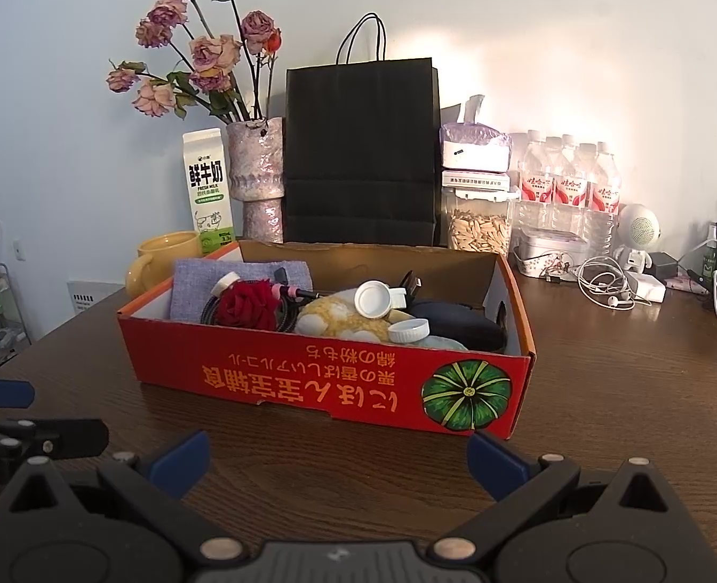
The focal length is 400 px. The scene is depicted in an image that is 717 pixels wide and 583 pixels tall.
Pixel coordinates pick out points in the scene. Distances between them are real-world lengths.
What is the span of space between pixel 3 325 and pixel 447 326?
6.861 feet

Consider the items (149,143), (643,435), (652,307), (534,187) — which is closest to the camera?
(643,435)

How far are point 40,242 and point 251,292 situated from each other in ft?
4.450

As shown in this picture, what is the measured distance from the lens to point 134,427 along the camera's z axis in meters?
0.265

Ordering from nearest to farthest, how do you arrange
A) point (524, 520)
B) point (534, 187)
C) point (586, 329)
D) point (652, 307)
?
1. point (524, 520)
2. point (586, 329)
3. point (652, 307)
4. point (534, 187)

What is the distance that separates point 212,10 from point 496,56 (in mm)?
591

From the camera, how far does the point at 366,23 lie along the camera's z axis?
60.6cm

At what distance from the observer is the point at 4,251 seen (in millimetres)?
1230

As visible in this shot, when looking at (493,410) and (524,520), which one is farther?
(493,410)

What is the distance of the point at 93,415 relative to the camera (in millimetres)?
276

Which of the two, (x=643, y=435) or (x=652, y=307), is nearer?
(x=643, y=435)

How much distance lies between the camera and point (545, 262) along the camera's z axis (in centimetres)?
55.0

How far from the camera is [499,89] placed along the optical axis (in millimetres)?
596

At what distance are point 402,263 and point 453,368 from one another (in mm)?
233

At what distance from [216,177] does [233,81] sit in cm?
17.3

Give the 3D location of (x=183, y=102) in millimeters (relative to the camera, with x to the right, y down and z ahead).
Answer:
(-301, -345, 600)

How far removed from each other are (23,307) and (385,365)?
1863 millimetres

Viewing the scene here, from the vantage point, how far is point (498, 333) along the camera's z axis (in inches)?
11.51

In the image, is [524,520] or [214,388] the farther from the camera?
[214,388]

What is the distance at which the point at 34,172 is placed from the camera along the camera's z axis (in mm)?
1004

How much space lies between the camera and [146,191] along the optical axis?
2.933 ft

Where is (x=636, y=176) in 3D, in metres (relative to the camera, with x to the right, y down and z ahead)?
(0.501, -0.223, 0.567)

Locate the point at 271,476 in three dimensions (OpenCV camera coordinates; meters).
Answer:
(-0.055, 0.117, 0.228)
